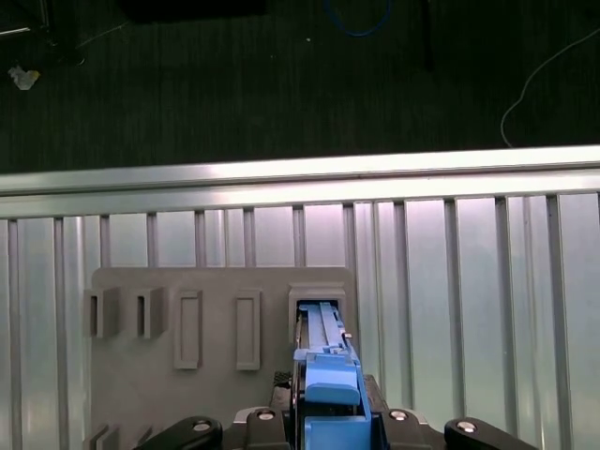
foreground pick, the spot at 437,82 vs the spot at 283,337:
the spot at 283,337
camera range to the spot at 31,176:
0.302 m
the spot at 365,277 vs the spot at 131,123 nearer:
the spot at 365,277
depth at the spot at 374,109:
1.121 m
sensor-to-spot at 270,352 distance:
0.285 m
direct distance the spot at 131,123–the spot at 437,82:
0.950 m
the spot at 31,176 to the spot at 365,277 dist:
0.285 m
